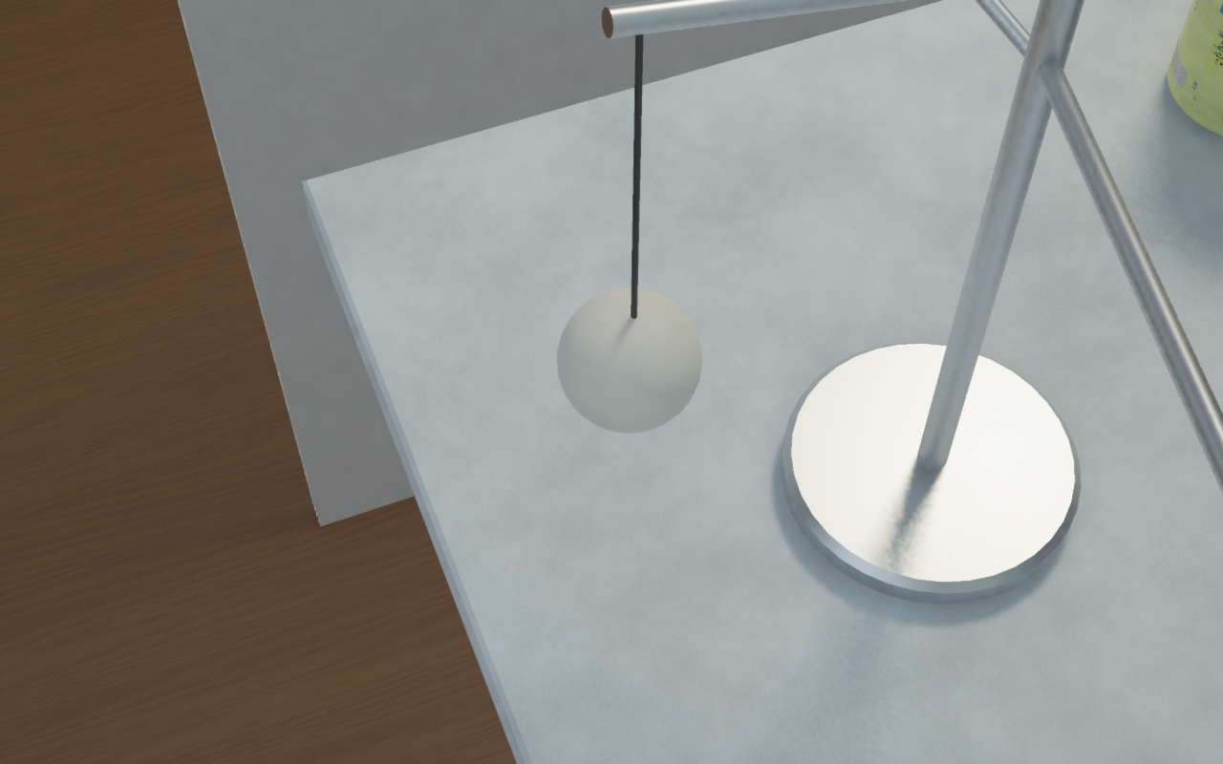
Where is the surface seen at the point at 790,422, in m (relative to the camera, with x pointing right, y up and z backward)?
(0.066, -0.015, -0.643)

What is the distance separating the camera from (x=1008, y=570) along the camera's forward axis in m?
0.606

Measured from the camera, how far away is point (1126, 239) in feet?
1.316

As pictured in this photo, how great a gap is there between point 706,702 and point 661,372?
0.491 ft

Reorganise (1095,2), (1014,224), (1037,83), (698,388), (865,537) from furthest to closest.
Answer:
1. (1095,2)
2. (698,388)
3. (865,537)
4. (1014,224)
5. (1037,83)

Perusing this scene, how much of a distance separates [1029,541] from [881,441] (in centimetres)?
6.4

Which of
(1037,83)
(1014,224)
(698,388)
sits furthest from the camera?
(698,388)

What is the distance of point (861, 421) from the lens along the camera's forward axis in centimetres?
64.1

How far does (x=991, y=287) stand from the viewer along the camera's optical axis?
542mm

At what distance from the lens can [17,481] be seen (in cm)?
161.4

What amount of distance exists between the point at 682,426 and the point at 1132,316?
0.186m

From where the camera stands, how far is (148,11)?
1.972 meters

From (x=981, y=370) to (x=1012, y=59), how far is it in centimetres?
18.2

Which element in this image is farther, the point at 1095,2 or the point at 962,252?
the point at 1095,2

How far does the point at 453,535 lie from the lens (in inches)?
24.77

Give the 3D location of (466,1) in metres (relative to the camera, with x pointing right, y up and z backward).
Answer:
(-0.096, 0.252, -1.153)

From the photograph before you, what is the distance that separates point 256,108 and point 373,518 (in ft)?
1.745

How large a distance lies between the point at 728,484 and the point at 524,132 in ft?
0.636

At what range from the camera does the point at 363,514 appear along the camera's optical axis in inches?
62.77

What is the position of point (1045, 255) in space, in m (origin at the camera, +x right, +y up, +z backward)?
(0.176, 0.051, -0.704)

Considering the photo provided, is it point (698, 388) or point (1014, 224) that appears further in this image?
point (698, 388)

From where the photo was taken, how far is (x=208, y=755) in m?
1.459
